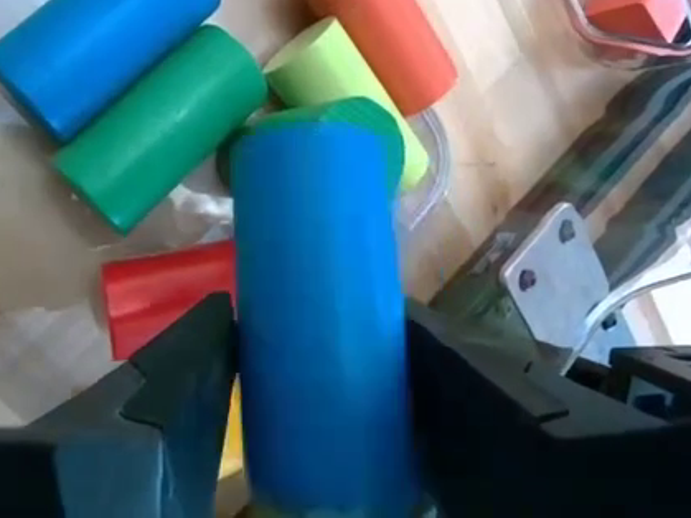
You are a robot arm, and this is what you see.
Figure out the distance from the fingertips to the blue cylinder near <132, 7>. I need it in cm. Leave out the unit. 9.4
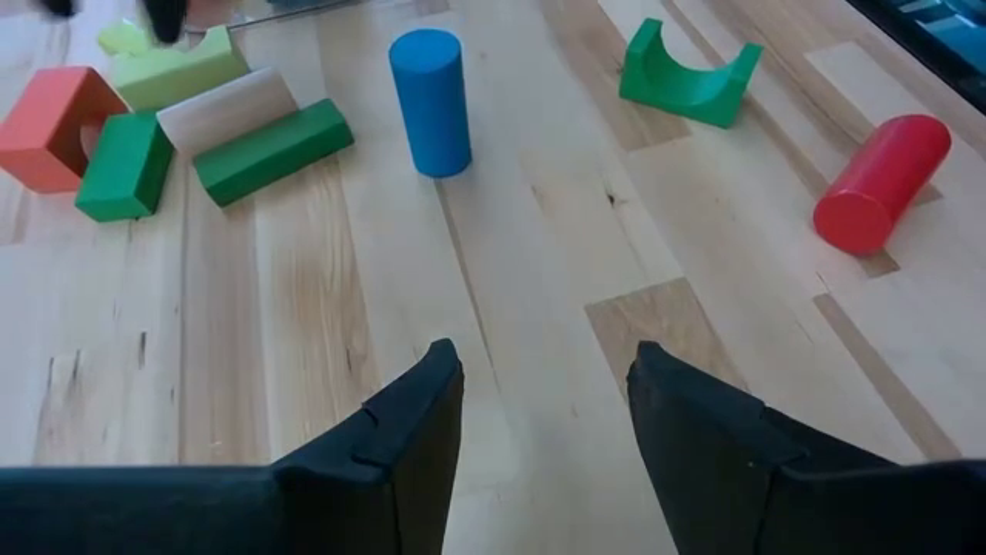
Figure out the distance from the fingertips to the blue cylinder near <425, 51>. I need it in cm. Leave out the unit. 14.9
